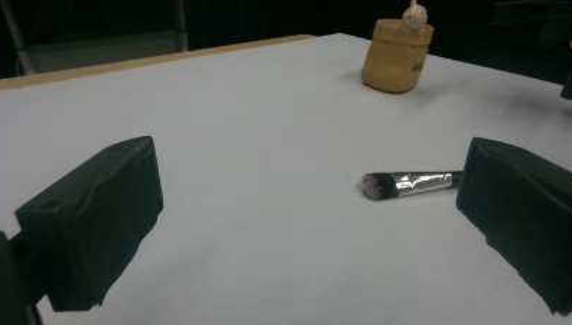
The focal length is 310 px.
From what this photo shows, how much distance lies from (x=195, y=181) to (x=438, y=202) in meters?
0.173

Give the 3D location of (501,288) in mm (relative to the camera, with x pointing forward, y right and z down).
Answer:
(163, 114, 67)

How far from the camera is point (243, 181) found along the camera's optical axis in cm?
22.3

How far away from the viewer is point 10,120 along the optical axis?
264mm

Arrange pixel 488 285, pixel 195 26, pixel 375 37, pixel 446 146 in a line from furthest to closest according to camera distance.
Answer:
pixel 195 26 → pixel 375 37 → pixel 446 146 → pixel 488 285

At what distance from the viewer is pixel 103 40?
5.214ft

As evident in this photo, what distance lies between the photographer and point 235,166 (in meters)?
0.237

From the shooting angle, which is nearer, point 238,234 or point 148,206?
point 148,206

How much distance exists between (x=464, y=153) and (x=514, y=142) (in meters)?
0.076

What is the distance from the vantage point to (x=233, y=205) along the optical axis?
0.655 ft

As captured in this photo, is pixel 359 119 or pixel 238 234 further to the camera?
pixel 359 119

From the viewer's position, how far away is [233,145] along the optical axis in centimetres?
26.4

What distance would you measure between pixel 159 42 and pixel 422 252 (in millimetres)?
1938

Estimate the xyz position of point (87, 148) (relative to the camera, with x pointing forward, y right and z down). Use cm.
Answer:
(24.1, -15.4, -1.1)

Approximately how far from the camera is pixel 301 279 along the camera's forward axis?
0.157 meters

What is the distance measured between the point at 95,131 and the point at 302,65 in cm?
31.9

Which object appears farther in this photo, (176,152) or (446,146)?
(446,146)

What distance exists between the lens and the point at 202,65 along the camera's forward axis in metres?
0.438

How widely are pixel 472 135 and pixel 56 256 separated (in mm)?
360

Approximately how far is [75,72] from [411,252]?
47.4 centimetres

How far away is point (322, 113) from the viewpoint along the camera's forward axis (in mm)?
333

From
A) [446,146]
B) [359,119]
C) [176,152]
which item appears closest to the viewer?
[176,152]

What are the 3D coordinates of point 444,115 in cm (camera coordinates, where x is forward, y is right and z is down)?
(36.0, 18.5, -5.5)
